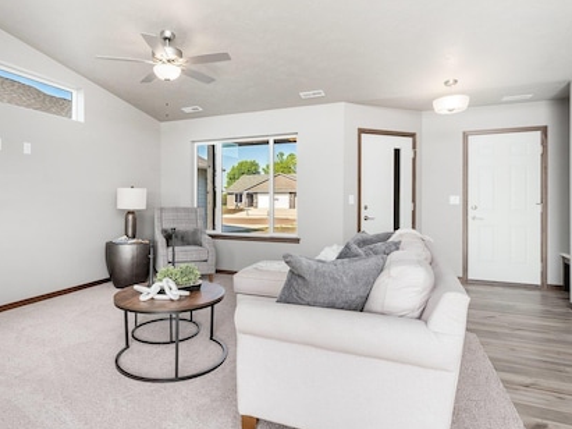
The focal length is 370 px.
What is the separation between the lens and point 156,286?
2.67m

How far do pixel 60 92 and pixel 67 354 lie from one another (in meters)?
3.35

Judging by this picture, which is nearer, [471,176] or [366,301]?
[366,301]

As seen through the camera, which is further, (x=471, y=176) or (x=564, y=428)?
(x=471, y=176)

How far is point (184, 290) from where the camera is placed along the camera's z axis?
2858mm

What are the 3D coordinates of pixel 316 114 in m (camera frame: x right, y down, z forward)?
(0.40, -1.42, 5.32)

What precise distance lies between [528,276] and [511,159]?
5.11 ft

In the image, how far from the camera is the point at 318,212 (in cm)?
537

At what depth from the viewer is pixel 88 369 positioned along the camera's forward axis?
2.51 m

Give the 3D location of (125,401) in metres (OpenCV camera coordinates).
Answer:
(-0.95, 1.10, 2.16)

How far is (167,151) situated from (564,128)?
221 inches

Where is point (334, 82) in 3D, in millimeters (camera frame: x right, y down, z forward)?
(569, -1623, 4612)

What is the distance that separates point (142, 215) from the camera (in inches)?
227

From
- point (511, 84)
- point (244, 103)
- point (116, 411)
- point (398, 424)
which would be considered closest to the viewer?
point (398, 424)

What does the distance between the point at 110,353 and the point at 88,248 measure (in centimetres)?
242

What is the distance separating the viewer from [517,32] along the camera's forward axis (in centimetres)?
355

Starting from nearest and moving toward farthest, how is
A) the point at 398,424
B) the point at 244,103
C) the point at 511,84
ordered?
the point at 398,424
the point at 511,84
the point at 244,103

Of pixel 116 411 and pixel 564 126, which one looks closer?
pixel 116 411

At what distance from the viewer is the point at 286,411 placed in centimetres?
181

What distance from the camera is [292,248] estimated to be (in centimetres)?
552

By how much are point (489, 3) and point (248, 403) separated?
3.43m

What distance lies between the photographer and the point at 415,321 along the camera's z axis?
5.41 feet

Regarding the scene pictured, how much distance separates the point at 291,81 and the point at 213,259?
2.59 metres
